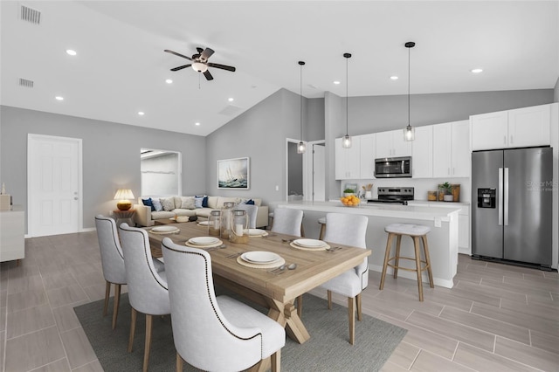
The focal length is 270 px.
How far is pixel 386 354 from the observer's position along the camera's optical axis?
186 cm

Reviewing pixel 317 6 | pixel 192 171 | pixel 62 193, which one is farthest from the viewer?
pixel 192 171

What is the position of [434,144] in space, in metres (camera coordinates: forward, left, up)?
(4.75, -2.72, 0.73)

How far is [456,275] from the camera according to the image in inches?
134

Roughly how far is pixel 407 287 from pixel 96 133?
719 centimetres

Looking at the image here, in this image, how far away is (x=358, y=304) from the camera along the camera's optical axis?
2270mm

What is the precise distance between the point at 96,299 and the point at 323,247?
2.45 metres

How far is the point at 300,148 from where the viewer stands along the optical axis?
4.17 m

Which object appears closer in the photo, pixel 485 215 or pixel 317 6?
pixel 317 6

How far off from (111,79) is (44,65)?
3.06 feet

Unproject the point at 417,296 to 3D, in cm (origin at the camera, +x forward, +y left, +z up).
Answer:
(280, -143, -114)

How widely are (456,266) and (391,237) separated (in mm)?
1130

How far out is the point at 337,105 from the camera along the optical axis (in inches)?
243

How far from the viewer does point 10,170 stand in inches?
215

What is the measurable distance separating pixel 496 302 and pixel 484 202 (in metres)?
1.83

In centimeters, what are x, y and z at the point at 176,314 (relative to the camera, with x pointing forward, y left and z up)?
(127, 48, -60)

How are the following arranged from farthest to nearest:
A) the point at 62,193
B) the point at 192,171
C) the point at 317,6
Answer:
1. the point at 192,171
2. the point at 62,193
3. the point at 317,6

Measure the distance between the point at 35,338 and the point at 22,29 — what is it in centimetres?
387

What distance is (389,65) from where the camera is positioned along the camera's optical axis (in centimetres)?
399

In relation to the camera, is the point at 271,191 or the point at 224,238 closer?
the point at 224,238

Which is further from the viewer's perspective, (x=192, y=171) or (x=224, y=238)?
(x=192, y=171)

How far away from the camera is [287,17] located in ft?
10.00

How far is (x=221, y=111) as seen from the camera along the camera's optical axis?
7070mm
